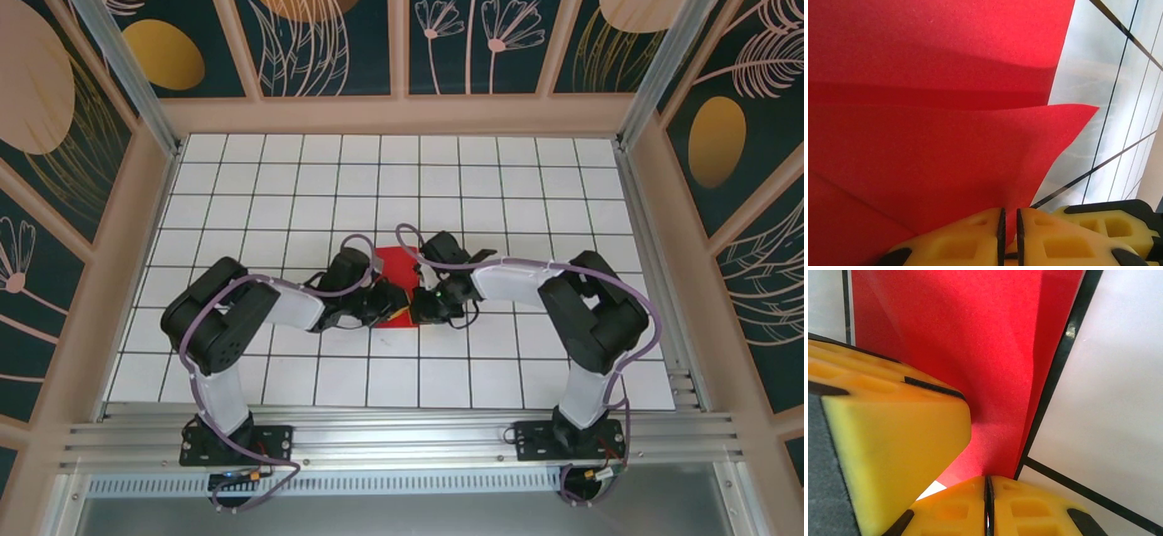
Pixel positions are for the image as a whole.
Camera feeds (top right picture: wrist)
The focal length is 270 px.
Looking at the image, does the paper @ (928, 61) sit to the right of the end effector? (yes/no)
no
